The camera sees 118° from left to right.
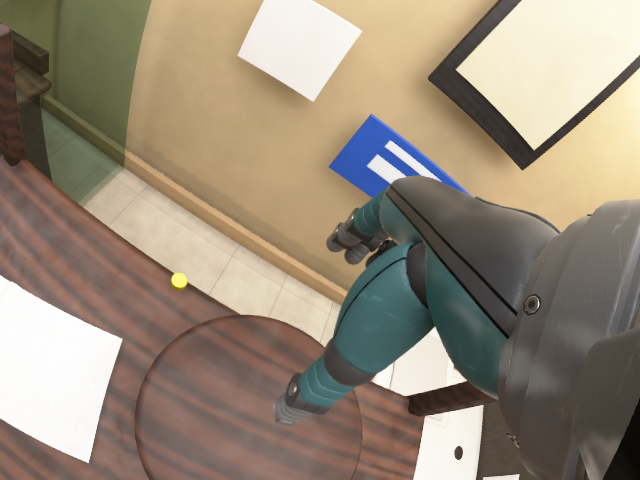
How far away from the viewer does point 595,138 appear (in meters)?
0.771

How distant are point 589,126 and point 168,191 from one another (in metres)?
1.877

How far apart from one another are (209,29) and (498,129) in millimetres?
1068

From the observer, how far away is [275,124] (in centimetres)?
116.7

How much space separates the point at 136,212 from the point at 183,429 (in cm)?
138.0

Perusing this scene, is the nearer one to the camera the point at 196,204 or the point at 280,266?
the point at 196,204

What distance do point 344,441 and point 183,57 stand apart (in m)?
1.354

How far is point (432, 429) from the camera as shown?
1.121 metres

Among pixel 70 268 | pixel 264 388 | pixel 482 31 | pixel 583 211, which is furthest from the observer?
pixel 583 211

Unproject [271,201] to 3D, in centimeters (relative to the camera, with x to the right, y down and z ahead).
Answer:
(-23.2, -18.4, 146.8)

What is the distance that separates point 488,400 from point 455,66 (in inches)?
32.69

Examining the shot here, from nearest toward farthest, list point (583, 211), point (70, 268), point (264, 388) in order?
point (264, 388) < point (70, 268) < point (583, 211)

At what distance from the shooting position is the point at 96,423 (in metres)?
0.330

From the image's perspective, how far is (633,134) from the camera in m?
0.681

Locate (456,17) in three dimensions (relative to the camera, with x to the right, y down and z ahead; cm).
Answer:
(41.2, -67.2, 70.7)

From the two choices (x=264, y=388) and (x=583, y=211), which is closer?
(x=264, y=388)

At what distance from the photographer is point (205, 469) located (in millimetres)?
249

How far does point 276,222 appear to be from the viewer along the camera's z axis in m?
1.560

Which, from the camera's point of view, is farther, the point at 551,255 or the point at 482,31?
the point at 482,31

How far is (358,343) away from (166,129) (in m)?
1.551

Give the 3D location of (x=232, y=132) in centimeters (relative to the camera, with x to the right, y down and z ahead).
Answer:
(-37.6, -46.2, 124.6)

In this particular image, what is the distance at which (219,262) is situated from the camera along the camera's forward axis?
1474mm

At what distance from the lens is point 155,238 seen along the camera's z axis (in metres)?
1.352
